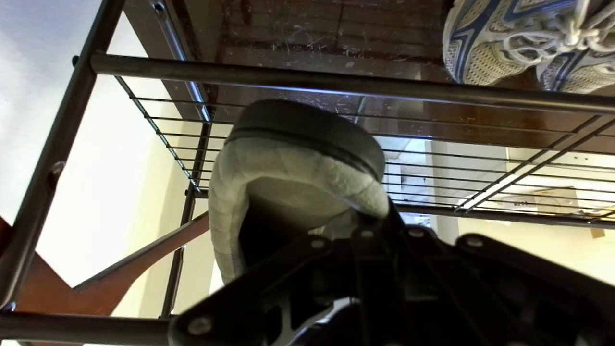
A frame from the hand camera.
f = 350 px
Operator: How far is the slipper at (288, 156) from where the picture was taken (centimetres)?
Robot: 12.8 centimetres
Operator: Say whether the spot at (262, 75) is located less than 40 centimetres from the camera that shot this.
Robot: Yes
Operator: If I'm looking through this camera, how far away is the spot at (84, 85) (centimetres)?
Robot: 24.6 centimetres
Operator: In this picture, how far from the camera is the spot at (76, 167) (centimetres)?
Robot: 74.6 centimetres
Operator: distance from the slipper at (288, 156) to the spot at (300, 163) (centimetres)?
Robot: 0.5 centimetres
